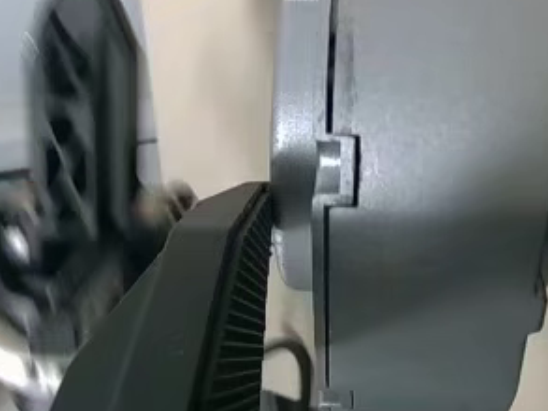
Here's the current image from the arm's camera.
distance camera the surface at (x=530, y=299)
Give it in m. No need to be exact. The surface at (x=530, y=299) sits about 0.09 m away.
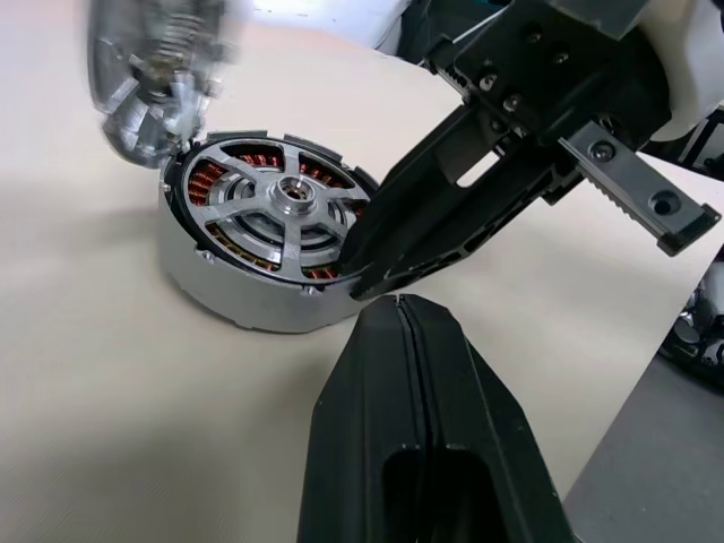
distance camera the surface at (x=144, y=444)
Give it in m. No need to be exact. The surface at (x=144, y=444) sits about 0.11 m away.
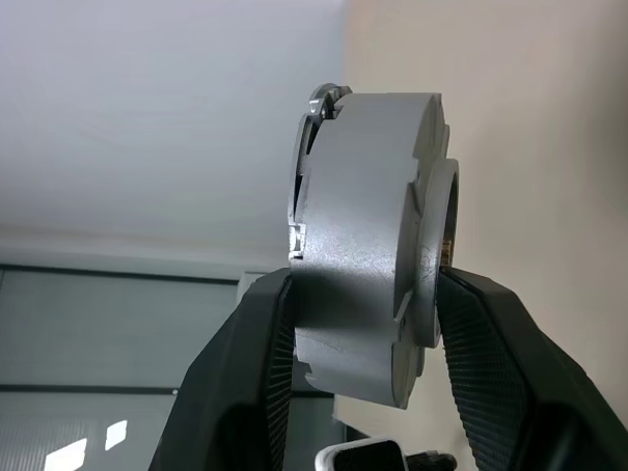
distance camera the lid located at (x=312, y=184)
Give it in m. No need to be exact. The lid located at (x=312, y=184) sits about 0.09 m away.
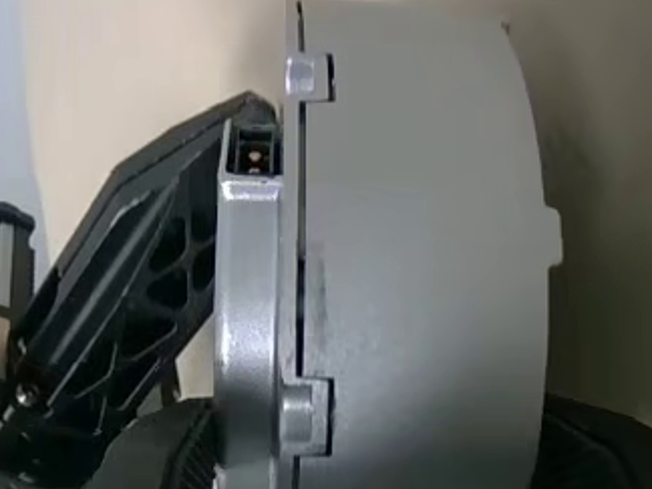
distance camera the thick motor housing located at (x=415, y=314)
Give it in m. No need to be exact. The thick motor housing located at (x=415, y=314) sits about 0.08 m away.
